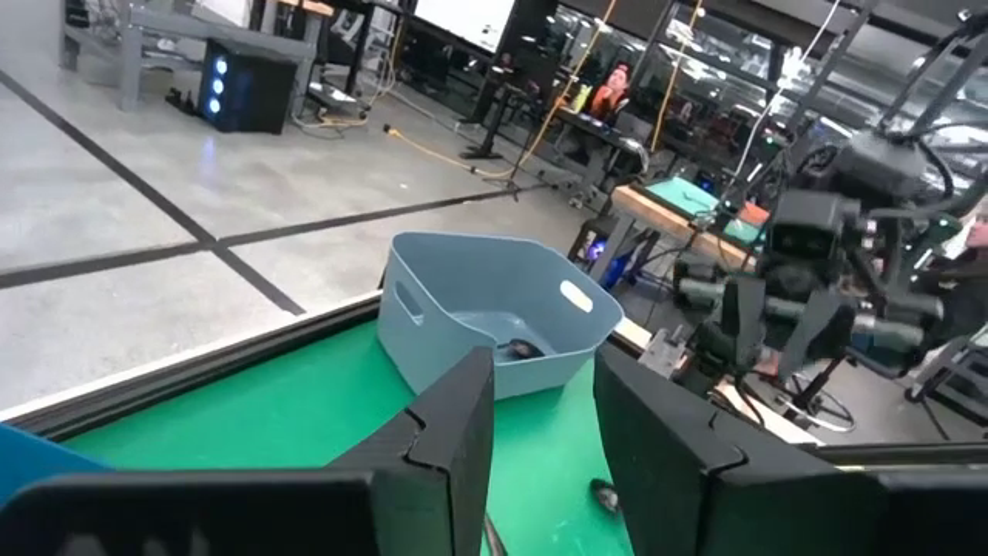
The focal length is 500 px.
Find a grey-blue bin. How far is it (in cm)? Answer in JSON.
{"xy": [474, 288], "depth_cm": 66.4}
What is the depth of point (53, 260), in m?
1.576
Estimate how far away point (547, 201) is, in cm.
430.5
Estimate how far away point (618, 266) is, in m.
2.669
